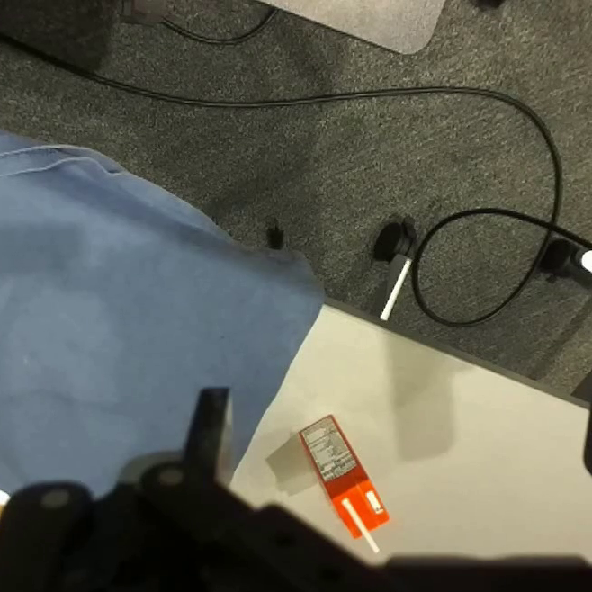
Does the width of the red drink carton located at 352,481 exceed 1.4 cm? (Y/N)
Y
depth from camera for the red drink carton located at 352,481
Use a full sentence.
The depth of the red drink carton located at 352,481 is 0.482 m.
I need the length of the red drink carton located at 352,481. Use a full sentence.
At its longest, the red drink carton located at 352,481 measures roughly 0.097 m.
